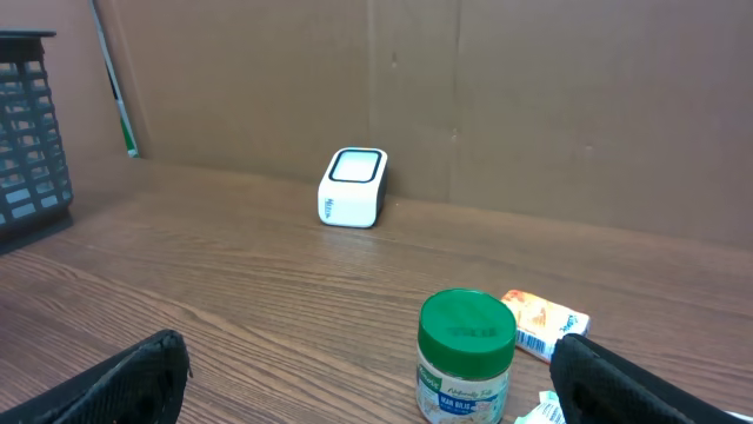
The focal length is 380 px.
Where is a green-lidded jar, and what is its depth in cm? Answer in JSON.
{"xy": [466, 322], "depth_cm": 25.8}
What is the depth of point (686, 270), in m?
0.448
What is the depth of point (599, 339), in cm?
35.0
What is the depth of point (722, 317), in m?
0.375
